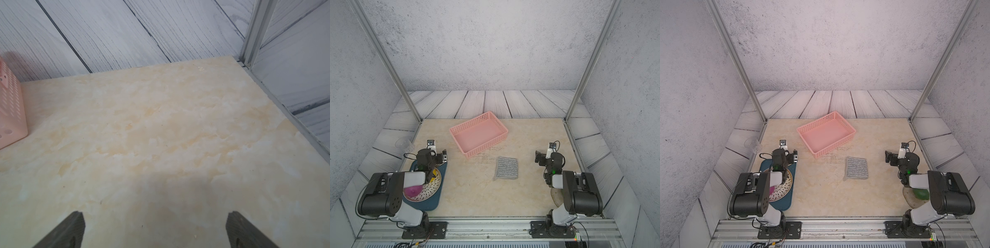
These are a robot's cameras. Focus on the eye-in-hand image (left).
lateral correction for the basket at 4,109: Left.
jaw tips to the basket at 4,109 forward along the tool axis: 0.14 meters.
